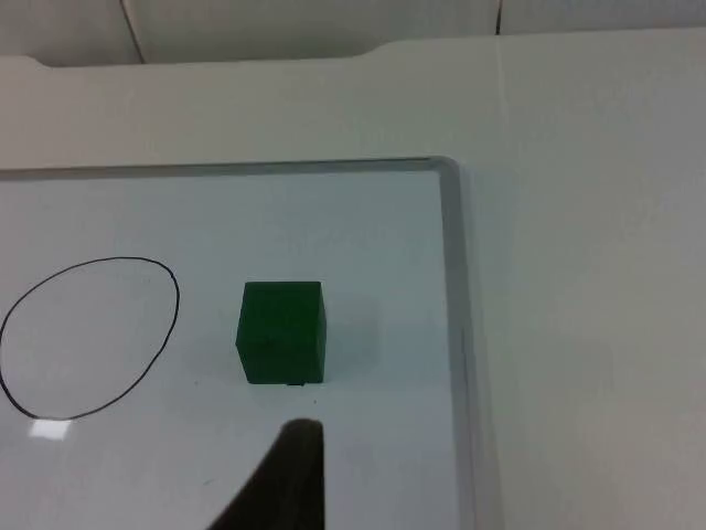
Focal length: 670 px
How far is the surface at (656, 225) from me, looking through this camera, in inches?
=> 20.1 inches
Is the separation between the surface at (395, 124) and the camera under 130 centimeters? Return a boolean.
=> true
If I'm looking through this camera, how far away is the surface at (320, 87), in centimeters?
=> 66.9 centimeters
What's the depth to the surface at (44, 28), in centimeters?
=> 74.6 centimeters
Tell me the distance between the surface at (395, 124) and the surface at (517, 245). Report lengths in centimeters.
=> 18.4 centimeters
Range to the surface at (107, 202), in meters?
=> 0.572 meters
